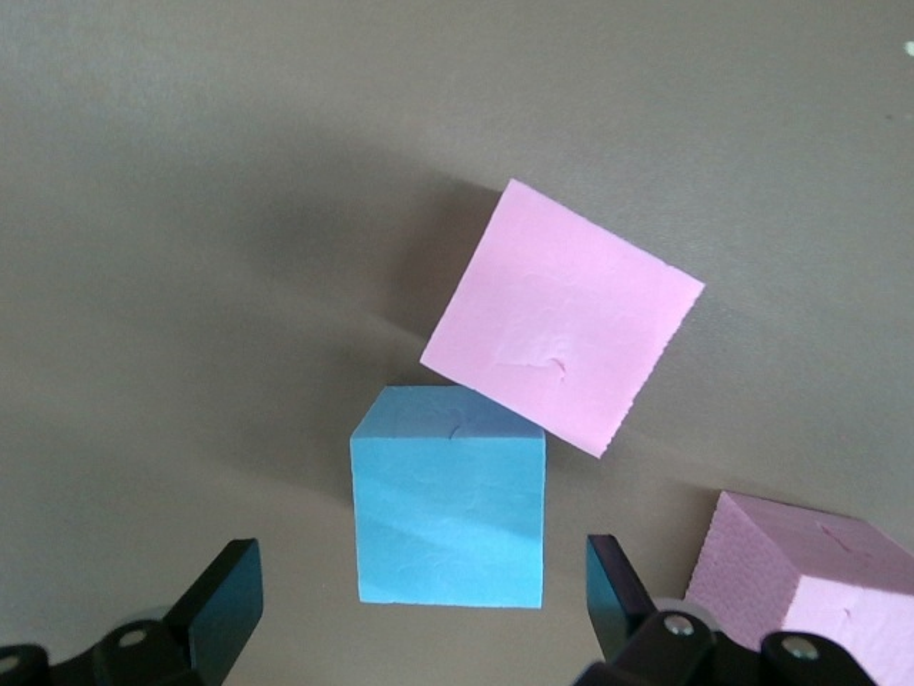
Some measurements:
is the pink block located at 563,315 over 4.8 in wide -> no
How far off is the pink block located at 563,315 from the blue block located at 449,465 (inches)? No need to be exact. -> approx. 2 in
